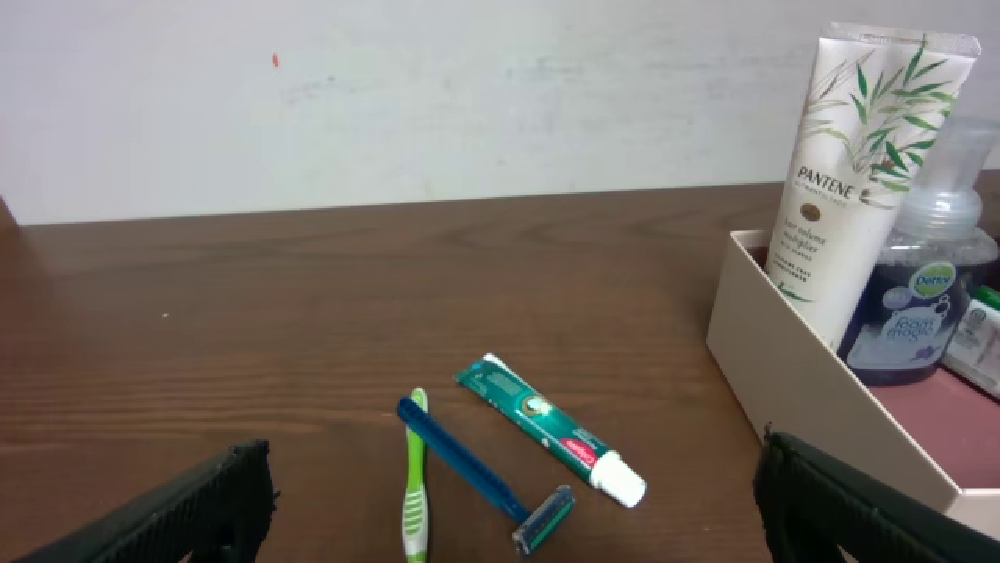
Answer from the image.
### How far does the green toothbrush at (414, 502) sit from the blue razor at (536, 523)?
Roughly 6.2 centimetres.

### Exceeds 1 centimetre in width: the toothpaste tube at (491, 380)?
yes

